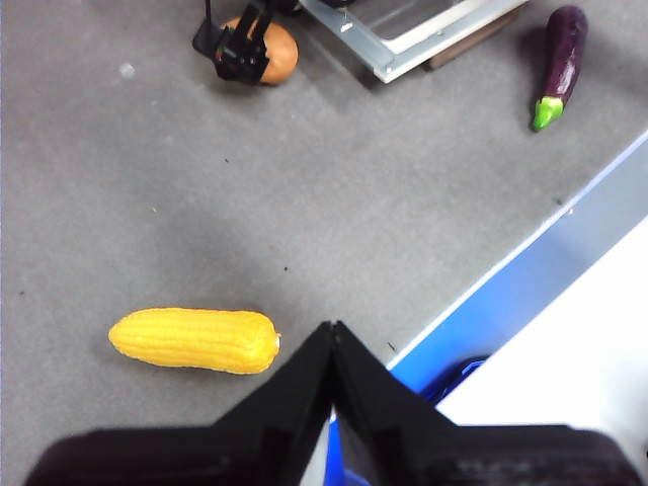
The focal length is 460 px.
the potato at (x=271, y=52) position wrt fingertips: Left by 62 mm / up by 89 mm / forward by 402 mm.
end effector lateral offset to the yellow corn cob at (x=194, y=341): Left by 104 mm.
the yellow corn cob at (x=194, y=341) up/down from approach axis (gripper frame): Down by 120 mm.
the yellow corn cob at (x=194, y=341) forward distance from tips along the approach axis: 194 mm.
